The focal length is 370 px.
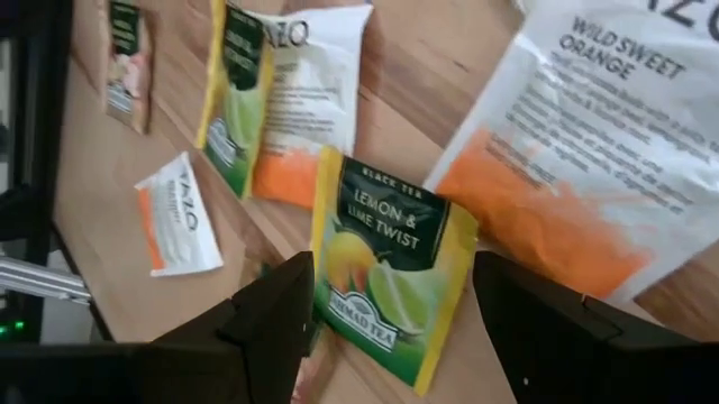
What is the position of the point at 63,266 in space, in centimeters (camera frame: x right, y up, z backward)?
(-32.6, -6.7, -39.0)

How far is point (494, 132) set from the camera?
0.109 meters

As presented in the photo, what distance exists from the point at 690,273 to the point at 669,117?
0.038 m

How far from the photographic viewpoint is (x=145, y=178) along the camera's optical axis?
0.246m

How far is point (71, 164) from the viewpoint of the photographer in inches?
12.89

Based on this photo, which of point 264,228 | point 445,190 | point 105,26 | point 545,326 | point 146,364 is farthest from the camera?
point 105,26

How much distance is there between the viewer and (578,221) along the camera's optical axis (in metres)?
0.099

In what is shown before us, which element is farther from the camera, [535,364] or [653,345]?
[535,364]

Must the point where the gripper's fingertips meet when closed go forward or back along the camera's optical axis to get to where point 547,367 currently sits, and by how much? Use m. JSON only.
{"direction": "back", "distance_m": 0.037}

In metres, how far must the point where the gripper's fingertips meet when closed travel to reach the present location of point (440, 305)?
0.024

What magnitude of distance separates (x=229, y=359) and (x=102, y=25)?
0.287 metres

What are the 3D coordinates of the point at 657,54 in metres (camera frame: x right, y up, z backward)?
(0.068, 0.035, -0.085)

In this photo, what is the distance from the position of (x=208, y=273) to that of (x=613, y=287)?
0.199m

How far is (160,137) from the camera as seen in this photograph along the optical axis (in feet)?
0.742

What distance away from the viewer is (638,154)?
0.090m

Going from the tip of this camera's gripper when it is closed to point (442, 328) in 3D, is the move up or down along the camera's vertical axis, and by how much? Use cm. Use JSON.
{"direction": "down", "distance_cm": 2.4}

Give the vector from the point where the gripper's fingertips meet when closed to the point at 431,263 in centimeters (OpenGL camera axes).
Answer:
(1.0, -0.1, -1.0)

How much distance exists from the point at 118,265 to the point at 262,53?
238 mm

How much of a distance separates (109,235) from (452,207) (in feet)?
0.986

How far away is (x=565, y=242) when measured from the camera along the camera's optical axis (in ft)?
0.332

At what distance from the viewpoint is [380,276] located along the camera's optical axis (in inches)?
5.12

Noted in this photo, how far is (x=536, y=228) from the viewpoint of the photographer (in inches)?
4.14

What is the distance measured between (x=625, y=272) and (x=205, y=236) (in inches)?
7.52

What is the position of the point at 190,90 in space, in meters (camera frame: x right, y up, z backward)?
(-0.097, 0.063, -0.201)

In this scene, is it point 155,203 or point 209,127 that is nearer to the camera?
point 209,127

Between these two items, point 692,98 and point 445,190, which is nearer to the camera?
point 692,98

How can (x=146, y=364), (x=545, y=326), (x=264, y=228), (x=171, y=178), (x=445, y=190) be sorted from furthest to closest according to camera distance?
(x=171, y=178), (x=264, y=228), (x=445, y=190), (x=545, y=326), (x=146, y=364)
